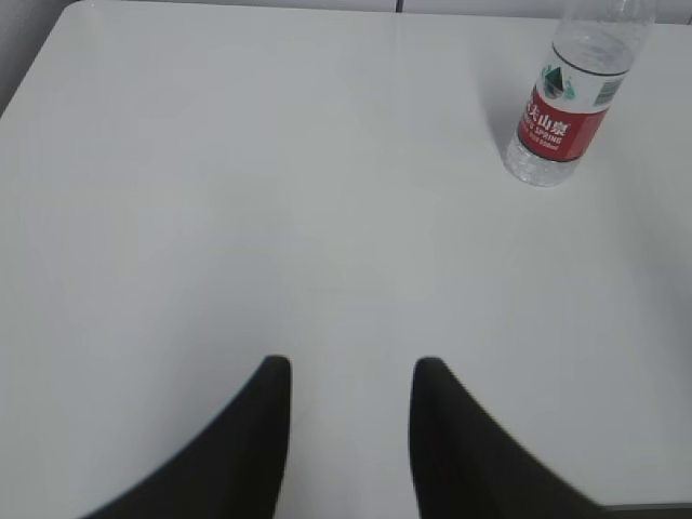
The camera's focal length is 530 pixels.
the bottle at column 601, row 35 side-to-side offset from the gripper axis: Right 17.2 centimetres
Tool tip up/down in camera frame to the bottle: Up
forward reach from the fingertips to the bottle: 29.8 centimetres
